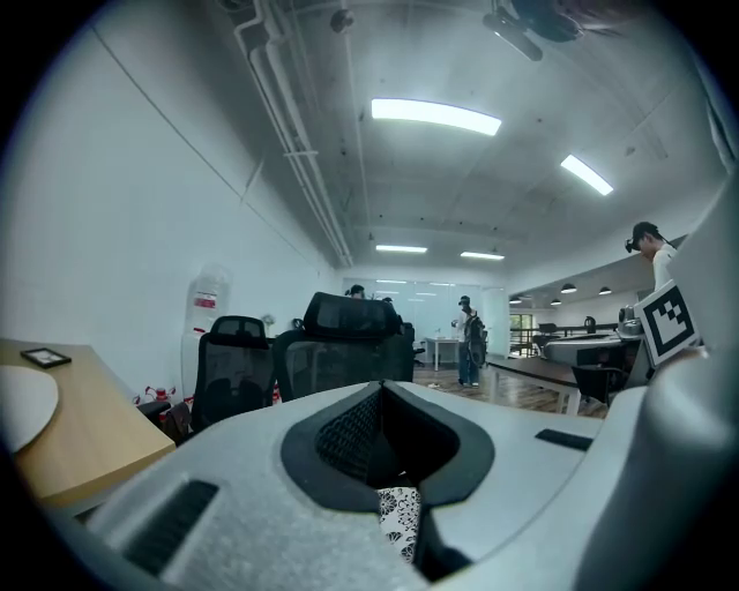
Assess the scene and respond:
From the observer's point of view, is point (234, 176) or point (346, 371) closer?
point (346, 371)

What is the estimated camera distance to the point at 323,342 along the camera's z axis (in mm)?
528

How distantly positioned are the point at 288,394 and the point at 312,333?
19.0 centimetres

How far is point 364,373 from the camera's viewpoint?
0.545 meters

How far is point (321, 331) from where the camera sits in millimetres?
531

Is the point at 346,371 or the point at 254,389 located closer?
the point at 346,371

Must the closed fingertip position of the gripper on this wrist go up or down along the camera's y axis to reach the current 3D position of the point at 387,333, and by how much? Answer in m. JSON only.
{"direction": "down", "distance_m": 0.086}

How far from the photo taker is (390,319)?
0.639 metres

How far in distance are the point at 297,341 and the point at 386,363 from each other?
12.19 inches

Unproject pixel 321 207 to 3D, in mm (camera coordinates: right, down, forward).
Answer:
(-672, -1200, 2182)

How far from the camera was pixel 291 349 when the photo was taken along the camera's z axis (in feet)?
1.532

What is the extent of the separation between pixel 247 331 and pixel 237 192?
4.119 feet

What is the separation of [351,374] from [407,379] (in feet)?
0.696

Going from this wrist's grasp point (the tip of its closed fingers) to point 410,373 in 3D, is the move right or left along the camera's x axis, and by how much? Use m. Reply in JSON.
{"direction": "right", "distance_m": 0.139}

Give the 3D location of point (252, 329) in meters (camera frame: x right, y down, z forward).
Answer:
(-0.640, 0.186, 0.828)

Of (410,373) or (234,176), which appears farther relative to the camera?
(234,176)

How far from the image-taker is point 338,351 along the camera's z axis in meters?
0.540

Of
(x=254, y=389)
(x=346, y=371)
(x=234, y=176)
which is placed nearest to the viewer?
(x=346, y=371)

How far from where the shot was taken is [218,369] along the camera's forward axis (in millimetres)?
691

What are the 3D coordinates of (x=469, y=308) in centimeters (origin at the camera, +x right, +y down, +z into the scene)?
(143.3, 20.0, 234.4)

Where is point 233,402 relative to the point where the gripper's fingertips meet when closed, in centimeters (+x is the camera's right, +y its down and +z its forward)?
(-69.0, 48.1, 54.4)

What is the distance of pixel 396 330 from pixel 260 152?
2.079m

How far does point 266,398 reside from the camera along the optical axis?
0.732 metres

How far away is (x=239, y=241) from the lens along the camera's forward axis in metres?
1.310

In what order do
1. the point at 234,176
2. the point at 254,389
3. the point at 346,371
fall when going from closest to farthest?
the point at 346,371
the point at 254,389
the point at 234,176

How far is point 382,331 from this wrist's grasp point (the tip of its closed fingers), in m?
0.522

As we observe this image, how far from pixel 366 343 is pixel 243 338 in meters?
0.709
